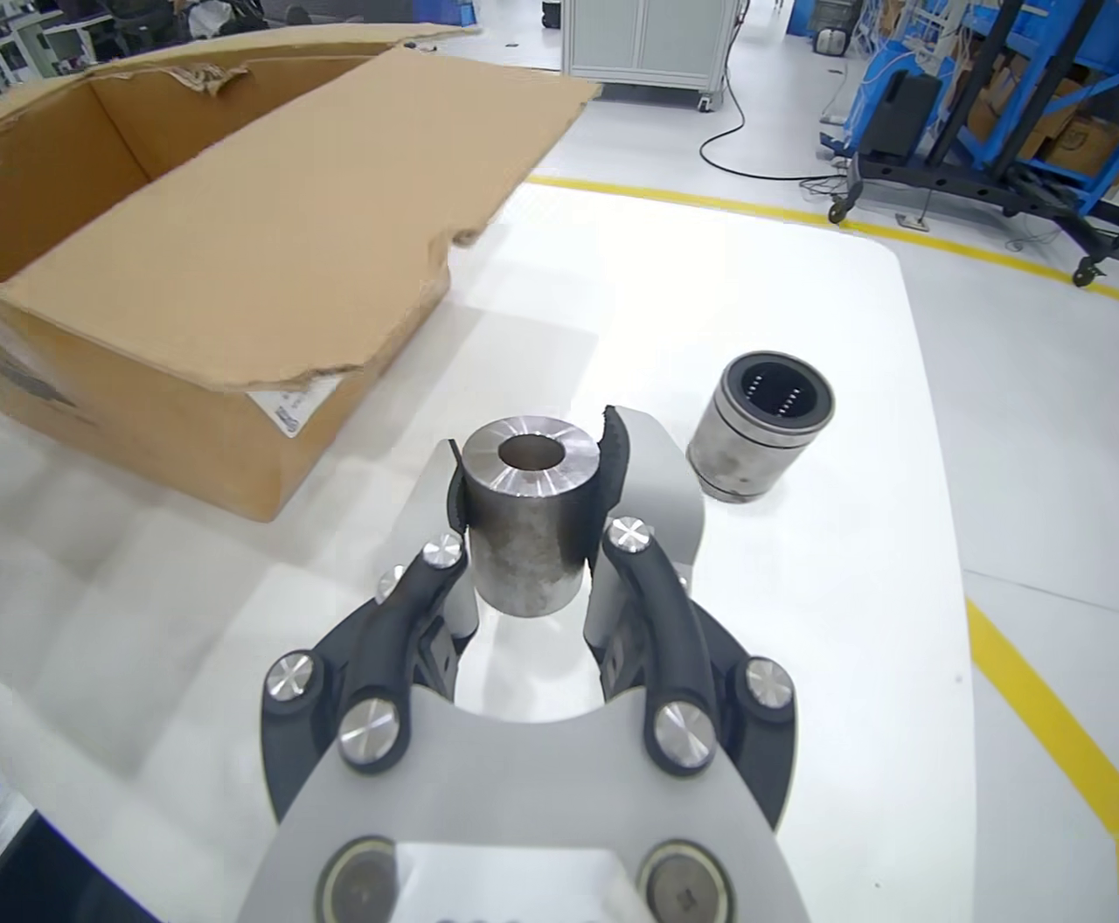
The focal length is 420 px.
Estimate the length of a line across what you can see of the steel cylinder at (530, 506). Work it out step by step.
True size ≈ 5.9 cm
Edge pixels: (530, 416), (530, 616)
Apparent size = 616 − 416 = 200 px
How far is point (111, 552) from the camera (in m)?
0.231
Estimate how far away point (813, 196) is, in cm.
168.9
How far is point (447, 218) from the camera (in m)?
0.146
